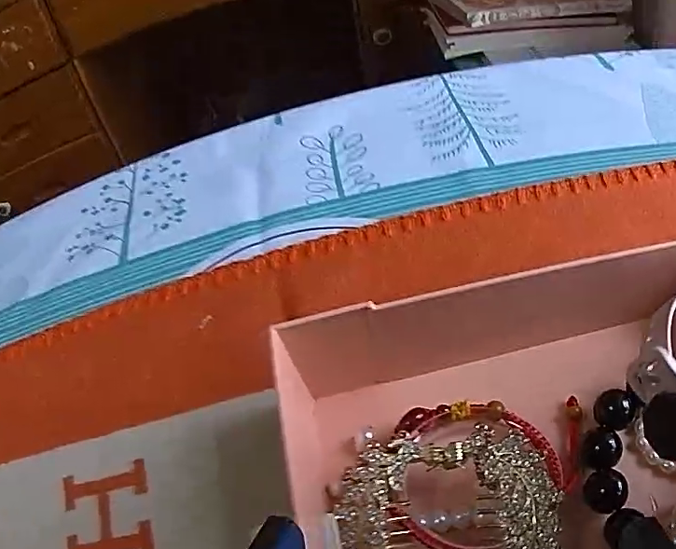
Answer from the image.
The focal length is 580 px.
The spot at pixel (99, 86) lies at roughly 98.3 cm from the camera.
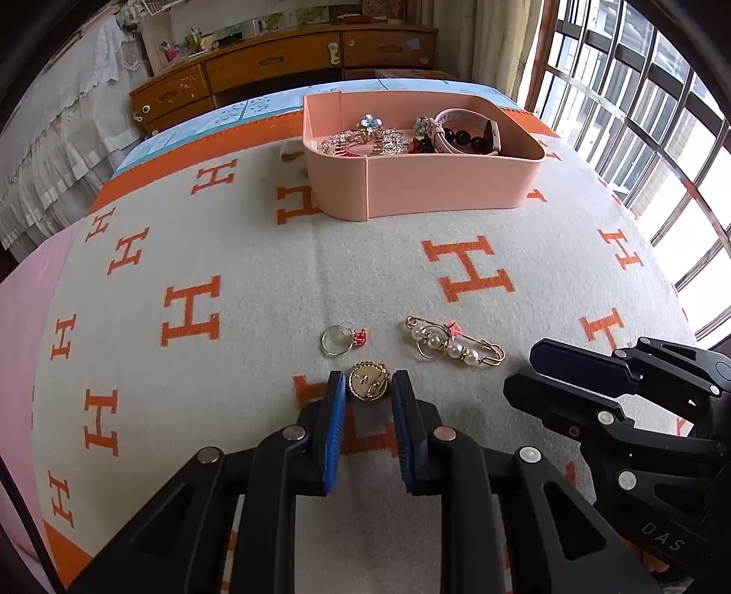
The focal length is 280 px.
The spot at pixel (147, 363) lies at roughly 13.5 cm from the camera.
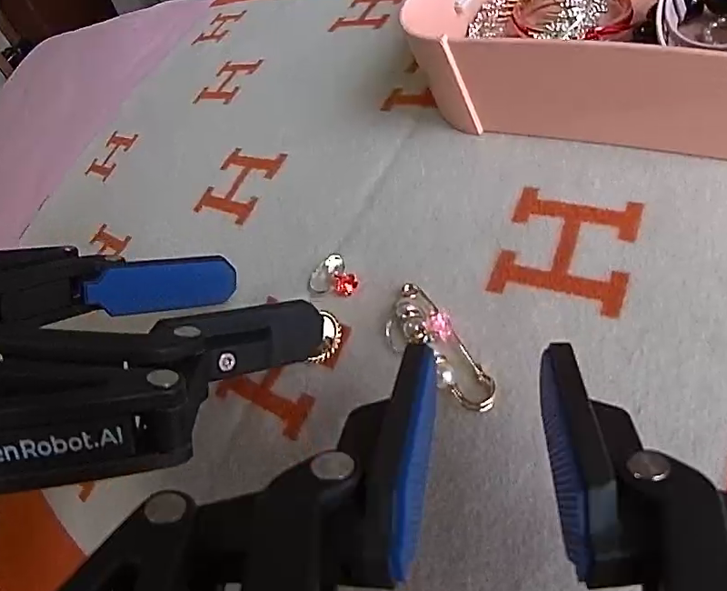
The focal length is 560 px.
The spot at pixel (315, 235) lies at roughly 23.1 cm from the camera.
